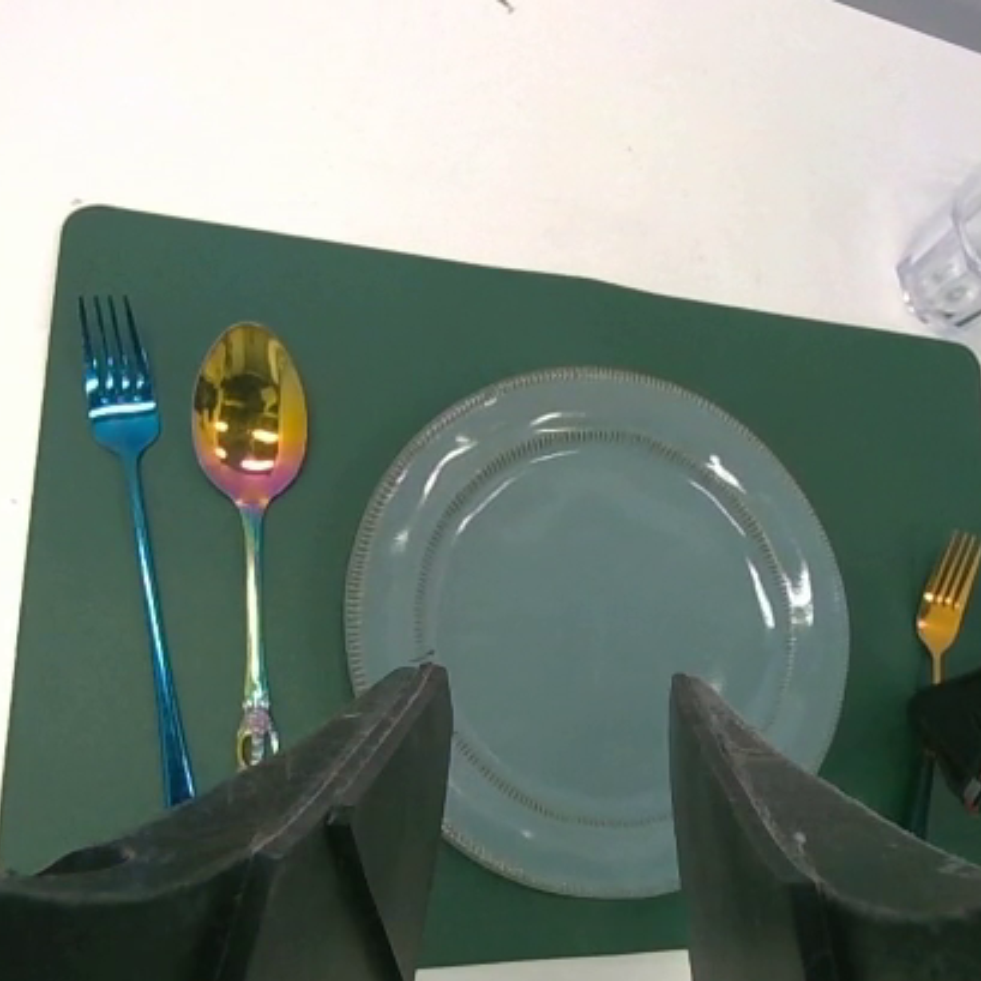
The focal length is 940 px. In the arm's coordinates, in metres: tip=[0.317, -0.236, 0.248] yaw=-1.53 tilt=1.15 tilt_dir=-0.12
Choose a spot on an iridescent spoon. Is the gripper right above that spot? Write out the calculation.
Iridescent spoon: at (248, 401)
Spot straight below the gripper: (374, 757)
Offset right in the picture ≈ -0.059 m
Offset up in the picture ≈ 0.129 m
Picture right, in the arm's axes = (cos(yaw), sin(yaw)) = (cos(-1.53), sin(-1.53)) = (0.041, -0.999)
Picture up, in the arm's axes = (-sin(yaw), cos(yaw)) = (0.999, 0.041)
Move = offset right × picture right + offset up × picture up = -0.059 × (0.041, -0.999) + 0.129 × (0.999, 0.041) = (0.126, 0.064) m
Goal = tip + move = (0.317, -0.236) + (0.126, 0.064) = (0.443, -0.172) m
Distance to move = √(0.126² + 0.064²) = 0.141 m
Lined up (within 0.02 m)? 0.141 ≥ 0.02, so no
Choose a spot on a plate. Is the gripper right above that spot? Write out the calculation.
Plate: at (584, 538)
Spot straight below the gripper: (374, 757)
Offset right in the picture ≈ 0.082 m
Offset up in the picture ≈ 0.095 m
Picture right, in the arm's axes = (cos(yaw), sin(yaw)) = (cos(-1.53), sin(-1.53)) = (0.041, -0.999)
Picture up, in the arm's axes = (-sin(yaw), cos(yaw)) = (0.999, 0.041)
Move = offset right × picture right + offset up × picture up = 0.082 × (0.041, -0.999) + 0.095 × (0.999, 0.041) = (0.098, -0.078) m
Goal = tip + move = (0.317, -0.236) + (0.098, -0.078) = (0.415, -0.314) m
Distance to move = √(0.098² + (-0.078)²) = 0.125 m
Lined up (within 0.02 m)? 0.125 ≥ 0.02, so no
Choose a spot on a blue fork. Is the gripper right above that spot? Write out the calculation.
Blue fork: at (121, 384)
Spot straight below the gripper: (374, 757)
Offset right in the picture ≈ -0.106 m
Offset up in the picture ≈ 0.135 m
Picture right, in the arm's axes = (cos(yaw), sin(yaw)) = (cos(-1.53), sin(-1.53)) = (0.041, -0.999)
Picture up, in the arm's axes = (-sin(yaw), cos(yaw)) = (0.999, 0.041)
Move = offset right × picture right + offset up × picture up = -0.106 × (0.041, -0.999) + 0.135 × (0.999, 0.041) = (0.131, 0.111) m
Goal = tip + move = (0.317, -0.236) + (0.131, 0.111) = (0.448, -0.125) m
Distance to move = √(0.131² + 0.111²) = 0.172 m
Lined up (within 0.02 m)? 0.172 ≥ 0.02, so no
